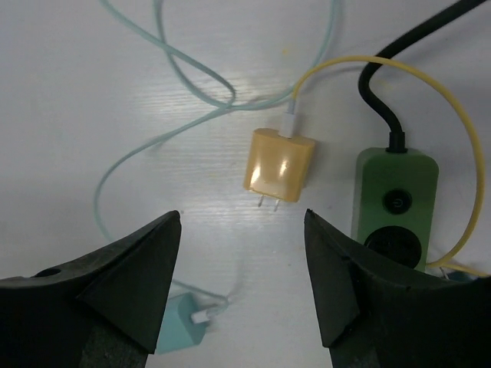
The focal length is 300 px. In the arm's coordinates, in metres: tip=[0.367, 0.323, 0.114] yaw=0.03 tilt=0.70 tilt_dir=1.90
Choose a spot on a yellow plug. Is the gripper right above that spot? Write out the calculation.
Yellow plug: pixel (278, 162)
Where the gripper would land: (267, 189)
Error right in the picture ≈ 0.008 m
Error up in the picture ≈ 0.019 m
Picture right, in the arm's axes = (cos(yaw), sin(yaw)) = (cos(0.03), sin(0.03)) = (1.000, 0.030)
Picture up, in the arm's axes = (-sin(yaw), cos(yaw)) = (-0.030, 1.000)
Move = error right · picture right + error up · picture up = 0.008 · (1.000, 0.030) + 0.019 · (-0.030, 1.000) = (0.007, 0.019) m
Target = tip + move = (0.367, 0.323) + (0.007, 0.019) = (0.374, 0.342) m
Length of the move = √(0.007² + 0.019²) = 0.02025 m
Lined up (within 0.02 m)? 0.02025 ≥ 0.02, so no
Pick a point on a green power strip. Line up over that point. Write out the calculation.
Green power strip: pixel (396, 183)
Where the gripper would land: (267, 189)
Error right in the picture ≈ 0.083 m
Error up in the picture ≈ 0.009 m
Picture right, in the arm's axes = (cos(yaw), sin(yaw)) = (cos(0.03), sin(0.03)) = (1.000, 0.030)
Picture up, in the arm's axes = (-sin(yaw), cos(yaw)) = (-0.030, 1.000)
Move = error right · picture right + error up · picture up = 0.083 · (1.000, 0.030) + 0.009 · (-0.030, 1.000) = (0.083, 0.011) m
Target = tip + move = (0.367, 0.323) + (0.083, 0.011) = (0.450, 0.334) m
Length of the move = √(0.083² + 0.011²) = 0.084 m
Lined up before the move (within 0.02 m)? 0.084 ≥ 0.02, so no
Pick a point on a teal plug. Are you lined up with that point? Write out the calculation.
Teal plug: pixel (179, 333)
Where the gripper would land: (267, 189)
Error right in the picture ≈ -0.075 m
Error up in the picture ≈ -0.132 m
Picture right, in the arm's axes = (cos(yaw), sin(yaw)) = (cos(0.03), sin(0.03)) = (1.000, 0.030)
Picture up, in the arm's axes = (-sin(yaw), cos(yaw)) = (-0.030, 1.000)
Move = error right · picture right + error up · picture up = -0.075 · (1.000, 0.030) + (-0.132) · (-0.030, 1.000) = (-0.071, -0.134) m
Target = tip + move = (0.367, 0.323) + (-0.071, -0.134) = (0.296, 0.189) m
Length of the move = √((-0.071)² + (-0.134)²) = 0.152 m
Lined up (within 0.02 m)? 0.152 ≥ 0.02, so no
